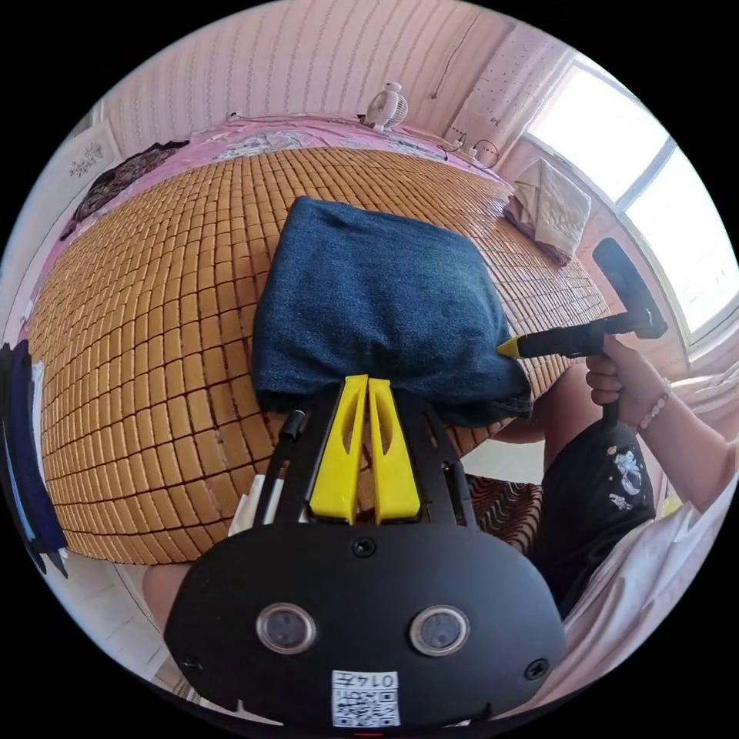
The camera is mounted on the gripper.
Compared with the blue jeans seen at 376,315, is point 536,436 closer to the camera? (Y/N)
N.

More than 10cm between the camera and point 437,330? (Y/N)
Y.

